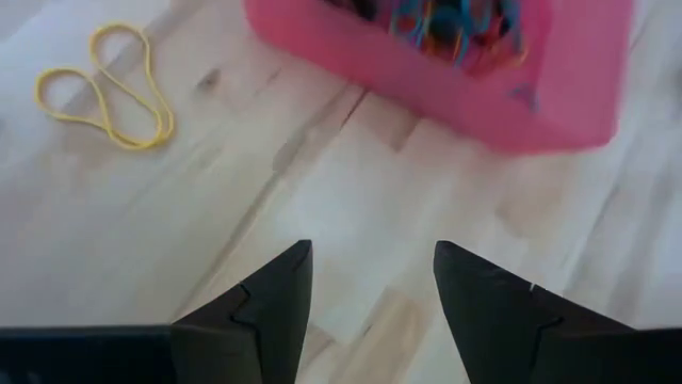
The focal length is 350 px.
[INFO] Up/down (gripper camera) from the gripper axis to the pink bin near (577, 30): up
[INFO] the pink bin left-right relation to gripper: right
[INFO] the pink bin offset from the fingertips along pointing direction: 0.223 m
